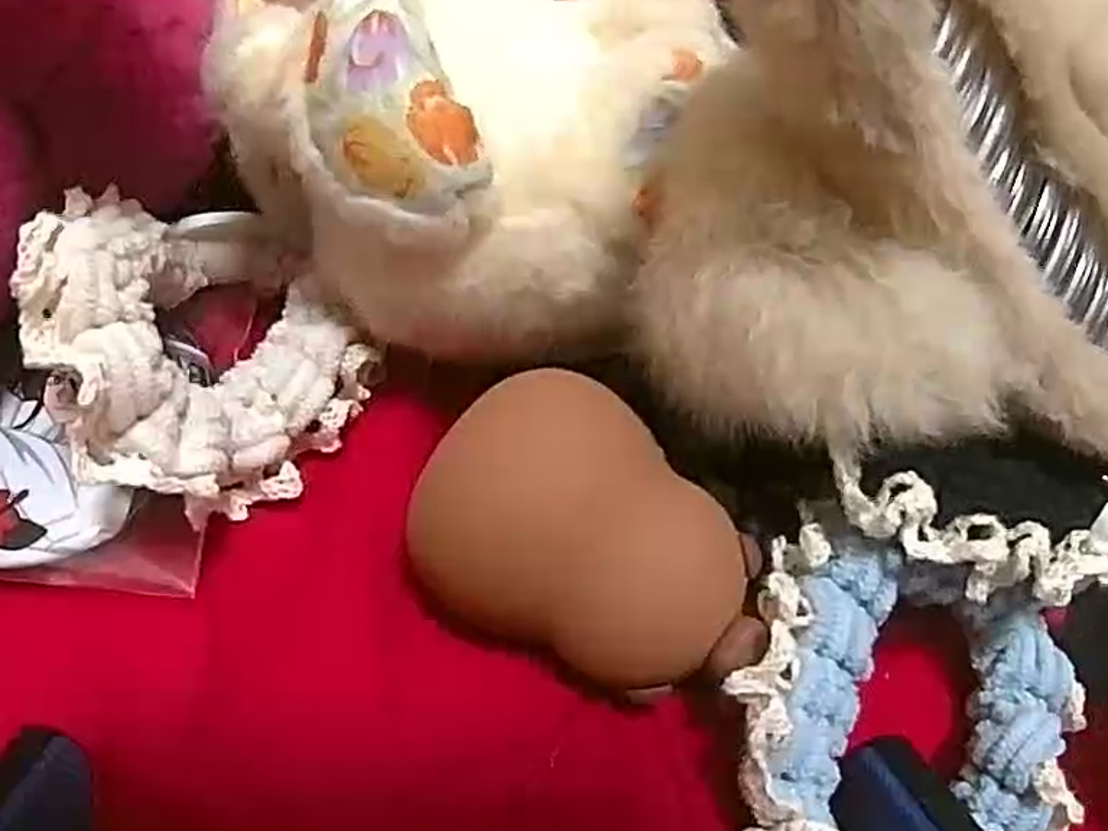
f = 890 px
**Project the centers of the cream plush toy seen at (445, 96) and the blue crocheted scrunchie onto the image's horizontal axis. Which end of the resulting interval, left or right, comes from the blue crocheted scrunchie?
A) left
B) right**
B) right

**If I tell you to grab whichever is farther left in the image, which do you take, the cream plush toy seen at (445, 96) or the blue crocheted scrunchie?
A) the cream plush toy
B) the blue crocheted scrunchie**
A) the cream plush toy

